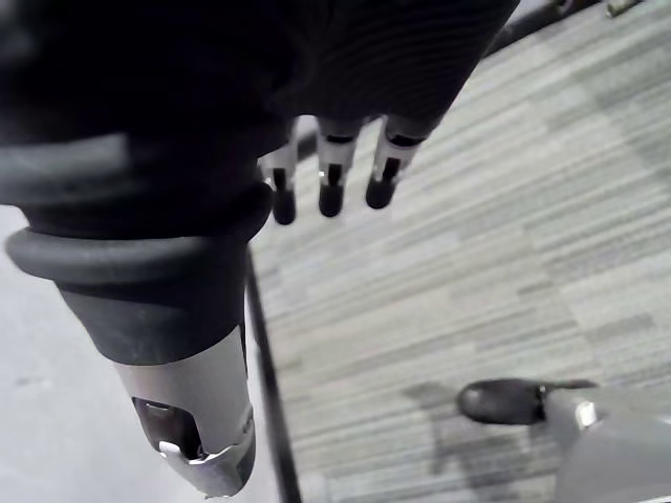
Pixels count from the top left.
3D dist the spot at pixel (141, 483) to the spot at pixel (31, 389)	16.5 centimetres
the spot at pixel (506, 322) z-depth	51.0 centimetres
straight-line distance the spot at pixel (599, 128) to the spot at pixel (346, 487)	76.5 centimetres
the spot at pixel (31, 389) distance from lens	31.0 centimetres
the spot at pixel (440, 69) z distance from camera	7.3 centimetres
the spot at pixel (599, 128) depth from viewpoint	54.6 centimetres
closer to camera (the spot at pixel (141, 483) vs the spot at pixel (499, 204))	The spot at pixel (141, 483)
